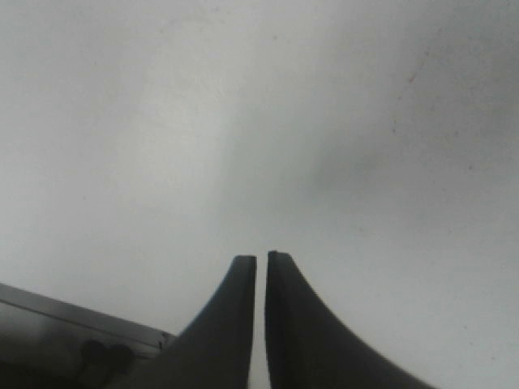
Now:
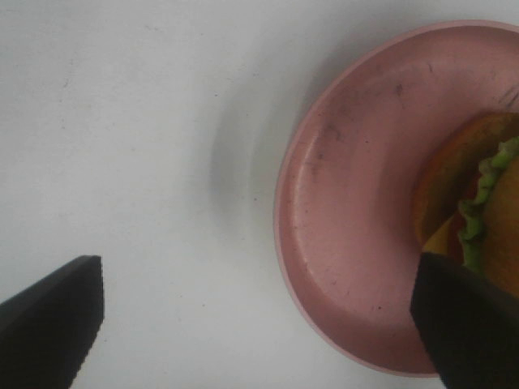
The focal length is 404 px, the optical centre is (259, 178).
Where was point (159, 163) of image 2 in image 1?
[509, 188]
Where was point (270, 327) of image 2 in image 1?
out of view
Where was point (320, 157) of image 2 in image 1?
out of view
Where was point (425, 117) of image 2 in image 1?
out of view
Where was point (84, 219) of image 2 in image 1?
[396, 237]
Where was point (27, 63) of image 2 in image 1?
[388, 44]
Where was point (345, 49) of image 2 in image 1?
out of view
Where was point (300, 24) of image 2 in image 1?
out of view
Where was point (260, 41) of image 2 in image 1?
out of view
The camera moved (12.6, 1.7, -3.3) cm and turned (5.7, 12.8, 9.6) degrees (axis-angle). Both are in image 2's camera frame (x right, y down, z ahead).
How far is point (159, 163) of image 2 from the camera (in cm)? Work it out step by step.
In image 1: (509, 188)
Lens distortion: small
Corrected for the turn = (509, 188) rotated by (-5.7, -12.8, -9.6) degrees = (400, 195)
Disparity in x = 400 - 159 = 241 px
Pixels from centre = 400 - 259 = 141 px
Depth = (focal length * move right - pixels from centre * move ahead) / disparity = (404 * 12.6 - 141 * (-3.3)) / 241 = (5090.4 - (-465.3)) / 241 = 5555.7 / 241 = 23.1 cm
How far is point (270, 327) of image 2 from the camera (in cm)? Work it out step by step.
In image 1: out of view, so can't triangulate
Estimated depth: about 26.4 cm
